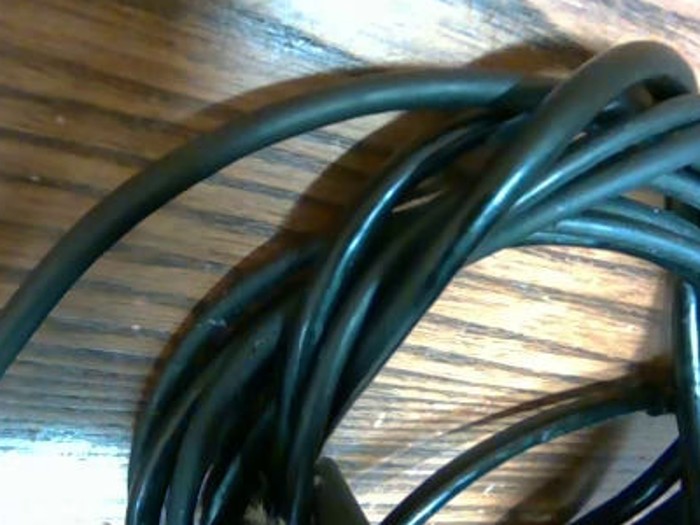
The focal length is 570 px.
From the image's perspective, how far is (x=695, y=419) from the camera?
0.338ft

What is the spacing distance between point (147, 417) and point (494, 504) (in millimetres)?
75

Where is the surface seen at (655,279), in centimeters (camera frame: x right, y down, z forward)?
(5.2, 0.3, 10.1)

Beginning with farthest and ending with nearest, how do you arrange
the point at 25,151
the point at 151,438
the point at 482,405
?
the point at 482,405 → the point at 151,438 → the point at 25,151

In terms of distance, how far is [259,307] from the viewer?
7.7 cm

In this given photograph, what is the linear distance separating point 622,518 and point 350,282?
0.089m

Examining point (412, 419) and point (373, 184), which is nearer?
point (373, 184)

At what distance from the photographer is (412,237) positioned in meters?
0.074

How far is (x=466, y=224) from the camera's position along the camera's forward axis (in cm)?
7.0

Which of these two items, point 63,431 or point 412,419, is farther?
point 412,419

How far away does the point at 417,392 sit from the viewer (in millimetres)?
96

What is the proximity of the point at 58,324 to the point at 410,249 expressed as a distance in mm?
46

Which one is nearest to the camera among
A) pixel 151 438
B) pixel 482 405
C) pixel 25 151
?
pixel 25 151

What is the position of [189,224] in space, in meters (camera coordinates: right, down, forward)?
(-0.020, -0.005, 0.070)

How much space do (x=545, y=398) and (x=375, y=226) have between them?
0.055 meters

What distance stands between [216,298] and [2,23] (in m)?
0.039

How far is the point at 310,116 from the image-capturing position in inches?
2.64

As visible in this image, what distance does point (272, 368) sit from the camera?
79 mm

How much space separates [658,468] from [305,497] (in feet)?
0.277

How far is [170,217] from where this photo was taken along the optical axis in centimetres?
6.8

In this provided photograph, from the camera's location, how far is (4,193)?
0.061 meters

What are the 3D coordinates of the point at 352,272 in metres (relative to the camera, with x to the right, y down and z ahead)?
(0.000, 0.001, 0.074)
